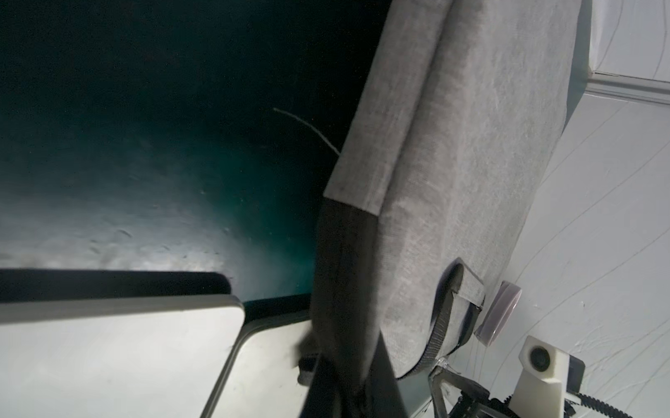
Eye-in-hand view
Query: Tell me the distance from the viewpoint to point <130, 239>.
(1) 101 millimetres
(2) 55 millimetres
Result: 1
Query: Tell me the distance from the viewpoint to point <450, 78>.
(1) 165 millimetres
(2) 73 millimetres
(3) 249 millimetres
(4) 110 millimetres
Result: 2
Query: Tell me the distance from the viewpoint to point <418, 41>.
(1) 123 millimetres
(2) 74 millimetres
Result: 2
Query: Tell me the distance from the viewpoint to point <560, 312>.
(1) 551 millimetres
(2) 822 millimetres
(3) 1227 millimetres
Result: 1
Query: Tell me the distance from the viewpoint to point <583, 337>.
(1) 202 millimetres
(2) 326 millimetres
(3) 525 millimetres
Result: 3
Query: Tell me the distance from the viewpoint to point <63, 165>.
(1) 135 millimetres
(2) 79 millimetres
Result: 2
